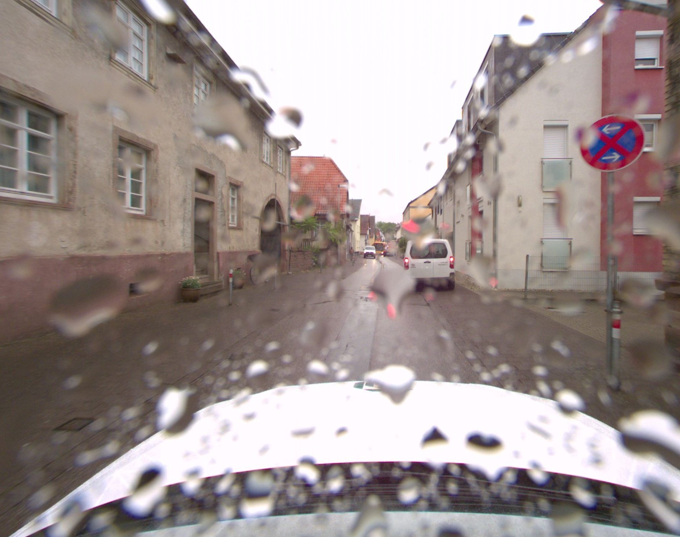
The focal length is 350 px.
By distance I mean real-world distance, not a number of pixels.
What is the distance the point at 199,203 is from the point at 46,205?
19.2 feet

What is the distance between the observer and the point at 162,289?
346 inches

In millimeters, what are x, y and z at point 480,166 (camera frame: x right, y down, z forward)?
(6435, -4586, 15199)

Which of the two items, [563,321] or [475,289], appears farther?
[475,289]

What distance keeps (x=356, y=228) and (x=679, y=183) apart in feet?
196

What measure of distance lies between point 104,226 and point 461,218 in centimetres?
1736

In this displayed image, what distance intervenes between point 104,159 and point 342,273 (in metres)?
14.9

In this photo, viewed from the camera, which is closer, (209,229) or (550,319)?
(550,319)

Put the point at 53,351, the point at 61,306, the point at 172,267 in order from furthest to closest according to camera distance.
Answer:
the point at 172,267 → the point at 61,306 → the point at 53,351

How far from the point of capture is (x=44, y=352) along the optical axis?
5376mm

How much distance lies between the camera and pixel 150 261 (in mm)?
8255

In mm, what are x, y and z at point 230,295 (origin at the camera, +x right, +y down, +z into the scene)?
(-3073, 739, 10656)

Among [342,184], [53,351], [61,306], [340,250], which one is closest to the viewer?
[53,351]

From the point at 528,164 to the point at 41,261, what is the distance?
43.5 feet

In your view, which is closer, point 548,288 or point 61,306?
point 61,306

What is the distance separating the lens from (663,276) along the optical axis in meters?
4.02

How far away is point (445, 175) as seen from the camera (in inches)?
867

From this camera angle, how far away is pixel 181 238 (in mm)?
9531

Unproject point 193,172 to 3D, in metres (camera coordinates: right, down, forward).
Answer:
(-3.92, -2.60, 10.02)

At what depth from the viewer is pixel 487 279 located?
45.7 feet

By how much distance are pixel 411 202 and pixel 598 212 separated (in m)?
51.6

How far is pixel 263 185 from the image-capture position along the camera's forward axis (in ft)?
50.9

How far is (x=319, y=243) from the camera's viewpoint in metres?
29.6
